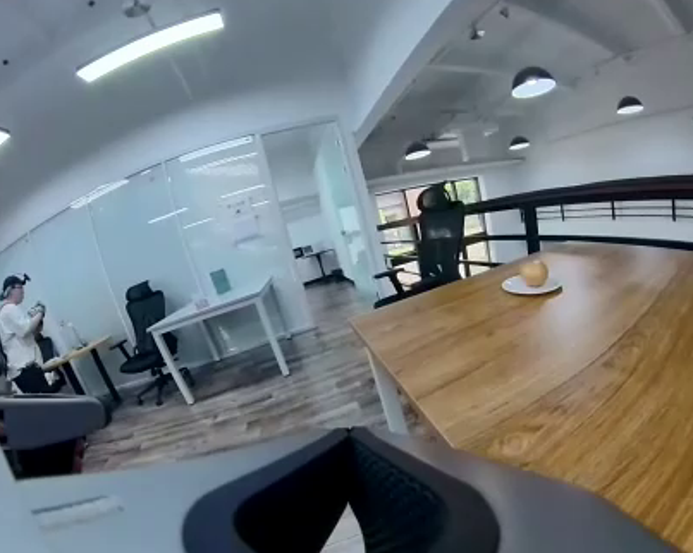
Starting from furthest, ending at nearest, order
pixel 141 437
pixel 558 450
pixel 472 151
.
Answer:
pixel 472 151
pixel 141 437
pixel 558 450

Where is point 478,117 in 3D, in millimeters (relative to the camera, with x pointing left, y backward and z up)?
(-3055, -5271, 3777)

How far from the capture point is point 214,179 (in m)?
2.713

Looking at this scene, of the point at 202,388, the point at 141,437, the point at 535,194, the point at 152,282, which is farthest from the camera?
the point at 152,282

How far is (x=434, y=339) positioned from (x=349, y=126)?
3.181m

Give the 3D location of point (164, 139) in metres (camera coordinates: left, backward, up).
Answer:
(2.102, -2.524, 1.625)

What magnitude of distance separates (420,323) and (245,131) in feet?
10.158

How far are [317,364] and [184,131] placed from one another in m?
2.978

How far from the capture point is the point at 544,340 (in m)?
0.370

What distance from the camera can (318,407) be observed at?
154.0cm

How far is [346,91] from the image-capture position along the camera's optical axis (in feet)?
9.562

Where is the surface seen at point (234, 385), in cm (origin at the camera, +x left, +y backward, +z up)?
(102.4, -213.6, -98.0)

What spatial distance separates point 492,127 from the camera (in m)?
5.237

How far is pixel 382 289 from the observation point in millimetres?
3290

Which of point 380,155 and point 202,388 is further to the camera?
point 380,155

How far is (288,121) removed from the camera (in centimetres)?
281.7

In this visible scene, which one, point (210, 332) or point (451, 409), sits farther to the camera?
point (210, 332)

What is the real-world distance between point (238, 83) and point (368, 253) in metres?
2.616

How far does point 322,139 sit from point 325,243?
110.74 inches

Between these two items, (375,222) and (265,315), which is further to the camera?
(375,222)

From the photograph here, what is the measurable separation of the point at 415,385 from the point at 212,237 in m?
2.957

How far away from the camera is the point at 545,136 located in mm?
5001

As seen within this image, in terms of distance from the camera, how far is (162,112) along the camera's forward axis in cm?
246.5
